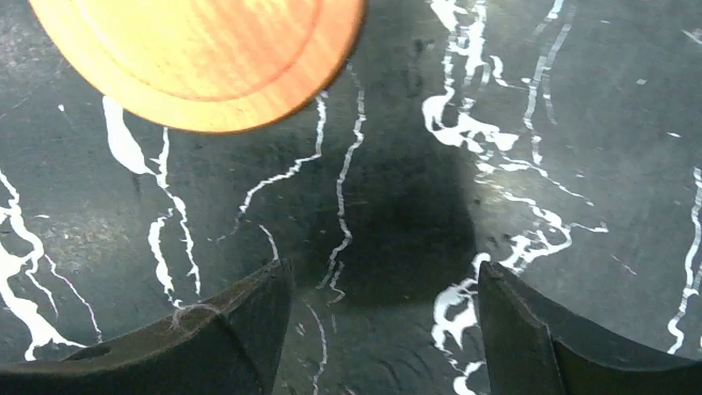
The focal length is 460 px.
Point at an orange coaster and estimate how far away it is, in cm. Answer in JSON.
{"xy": [208, 37], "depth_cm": 12.8}
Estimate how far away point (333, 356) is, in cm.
17.6
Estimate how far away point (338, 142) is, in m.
0.147
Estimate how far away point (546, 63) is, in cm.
14.2
